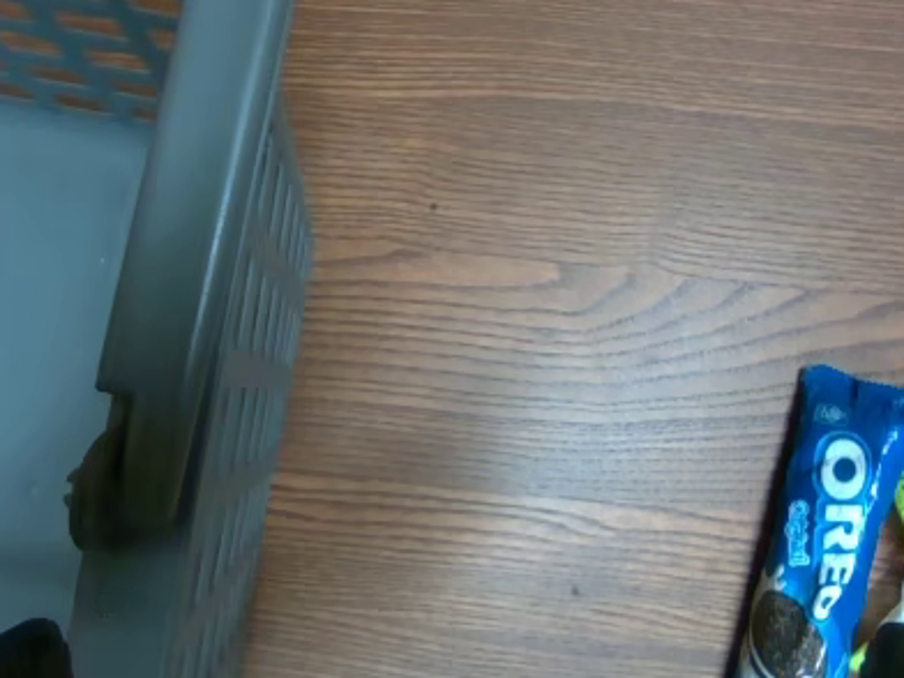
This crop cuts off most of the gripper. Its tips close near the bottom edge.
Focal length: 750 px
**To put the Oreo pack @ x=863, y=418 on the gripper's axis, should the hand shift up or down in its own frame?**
down

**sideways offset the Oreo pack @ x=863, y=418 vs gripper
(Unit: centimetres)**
right by 20

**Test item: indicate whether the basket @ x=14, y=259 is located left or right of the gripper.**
left

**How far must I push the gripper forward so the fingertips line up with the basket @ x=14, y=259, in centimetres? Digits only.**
30

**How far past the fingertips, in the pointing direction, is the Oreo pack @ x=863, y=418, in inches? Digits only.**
10

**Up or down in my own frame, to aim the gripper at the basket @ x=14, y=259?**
down

